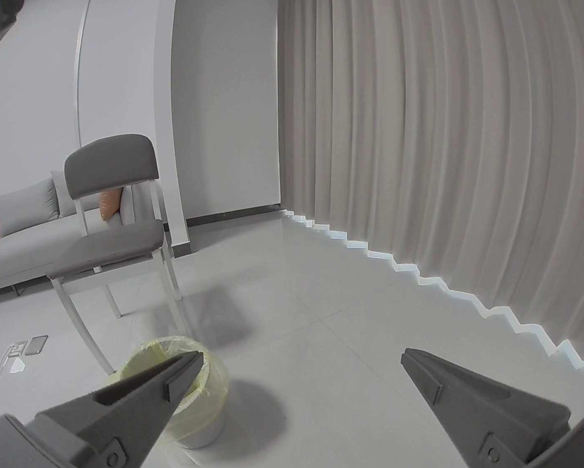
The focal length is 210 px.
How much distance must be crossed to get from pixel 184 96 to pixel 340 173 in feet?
5.37

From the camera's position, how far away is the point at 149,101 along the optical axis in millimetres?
1559

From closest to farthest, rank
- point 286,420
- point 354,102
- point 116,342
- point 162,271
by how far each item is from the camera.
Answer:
point 286,420 → point 162,271 → point 116,342 → point 354,102

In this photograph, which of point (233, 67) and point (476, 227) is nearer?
point (476, 227)

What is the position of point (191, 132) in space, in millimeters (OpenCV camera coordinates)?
(-969, -987, 1868)

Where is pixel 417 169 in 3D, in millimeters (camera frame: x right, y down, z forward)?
(663, -349, 1019)

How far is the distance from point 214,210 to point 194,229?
304 mm

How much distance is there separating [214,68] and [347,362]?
8.402 feet

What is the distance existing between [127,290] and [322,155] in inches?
66.81

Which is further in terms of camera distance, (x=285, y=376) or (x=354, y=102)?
(x=354, y=102)

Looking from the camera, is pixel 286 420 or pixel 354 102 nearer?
pixel 286 420

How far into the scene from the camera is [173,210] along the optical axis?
139.0cm

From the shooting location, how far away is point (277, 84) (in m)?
2.13

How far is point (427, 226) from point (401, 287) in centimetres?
35.8

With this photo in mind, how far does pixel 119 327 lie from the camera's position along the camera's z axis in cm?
78.2

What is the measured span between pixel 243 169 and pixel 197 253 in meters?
1.10

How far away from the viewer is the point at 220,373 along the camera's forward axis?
40.5cm

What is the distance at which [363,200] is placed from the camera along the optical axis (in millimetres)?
1450

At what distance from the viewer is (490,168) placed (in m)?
0.68

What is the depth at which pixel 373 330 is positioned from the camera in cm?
77.3

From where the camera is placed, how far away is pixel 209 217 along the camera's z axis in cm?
218.3

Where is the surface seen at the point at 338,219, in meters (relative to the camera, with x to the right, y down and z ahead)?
(0.373, -0.118, 1.712)

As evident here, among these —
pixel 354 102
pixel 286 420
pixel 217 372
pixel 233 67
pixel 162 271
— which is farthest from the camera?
pixel 233 67
